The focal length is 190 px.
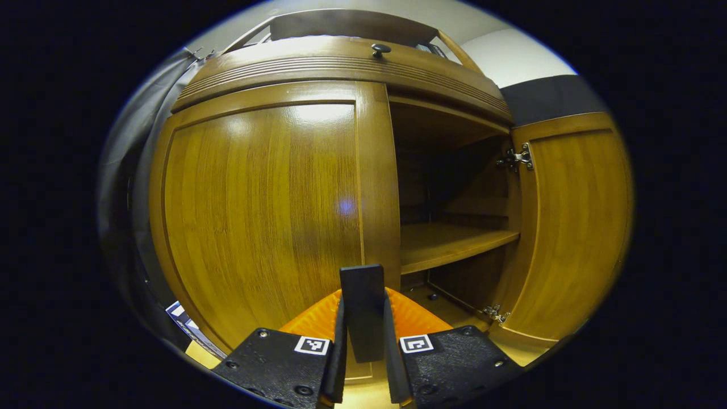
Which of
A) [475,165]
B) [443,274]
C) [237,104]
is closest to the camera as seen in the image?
[237,104]

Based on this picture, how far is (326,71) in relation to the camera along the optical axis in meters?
0.13

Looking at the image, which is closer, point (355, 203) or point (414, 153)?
point (355, 203)

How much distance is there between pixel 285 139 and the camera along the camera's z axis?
12.8 cm

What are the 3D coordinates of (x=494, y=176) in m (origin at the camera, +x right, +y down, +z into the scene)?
(0.255, -0.068, 0.278)

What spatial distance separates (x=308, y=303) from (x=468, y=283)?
392 millimetres

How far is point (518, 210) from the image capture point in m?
0.23

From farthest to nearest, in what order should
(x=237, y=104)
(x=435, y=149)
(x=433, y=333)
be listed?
(x=435, y=149) → (x=237, y=104) → (x=433, y=333)

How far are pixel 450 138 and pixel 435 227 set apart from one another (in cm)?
21.9

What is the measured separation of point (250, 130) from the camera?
11.9 cm

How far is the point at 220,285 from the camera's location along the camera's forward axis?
11.4cm

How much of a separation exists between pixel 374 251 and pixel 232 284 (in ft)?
0.44

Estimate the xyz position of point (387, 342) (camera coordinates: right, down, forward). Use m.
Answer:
(0.012, 0.072, 0.062)

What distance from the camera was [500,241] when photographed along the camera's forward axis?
0.691ft

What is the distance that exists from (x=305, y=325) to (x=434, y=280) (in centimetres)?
52.8

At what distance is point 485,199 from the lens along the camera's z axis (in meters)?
0.31

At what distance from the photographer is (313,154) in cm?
13.5

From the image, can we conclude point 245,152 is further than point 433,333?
Yes

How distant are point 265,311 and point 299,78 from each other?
0.25 meters

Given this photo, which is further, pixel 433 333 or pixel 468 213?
pixel 468 213

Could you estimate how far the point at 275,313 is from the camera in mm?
128

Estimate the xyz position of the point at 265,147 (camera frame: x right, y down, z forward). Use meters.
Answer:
(-0.078, -0.055, 0.124)

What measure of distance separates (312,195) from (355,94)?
0.11 meters
